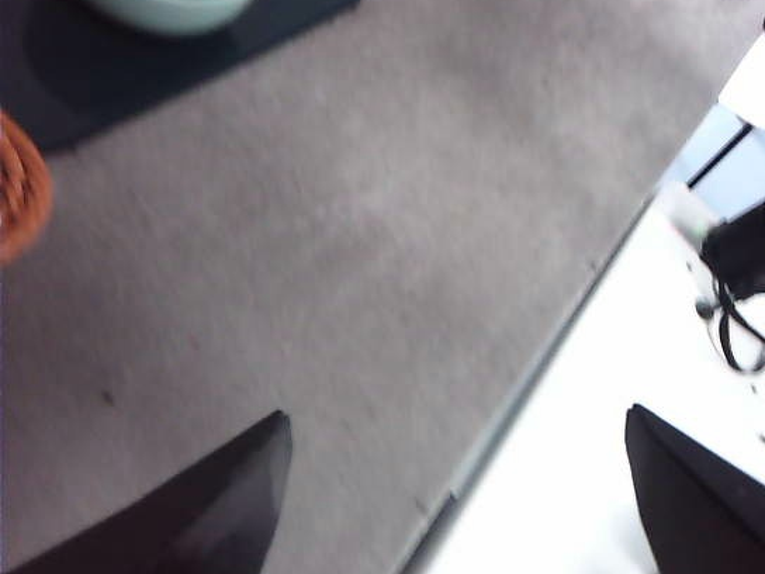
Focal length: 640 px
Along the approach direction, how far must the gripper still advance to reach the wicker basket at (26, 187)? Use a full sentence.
In the gripper's forward direction, the gap from the tips to the wicker basket at (26, 187) measures 0.133 m.
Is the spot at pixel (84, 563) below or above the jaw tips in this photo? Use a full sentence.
In the photo, the spot at pixel (84, 563) is below the jaw tips.
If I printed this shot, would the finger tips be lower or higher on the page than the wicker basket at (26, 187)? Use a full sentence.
The finger tips are lower in the shot.
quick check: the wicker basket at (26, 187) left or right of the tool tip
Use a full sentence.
In this image, the wicker basket at (26, 187) sits on the gripper's left.
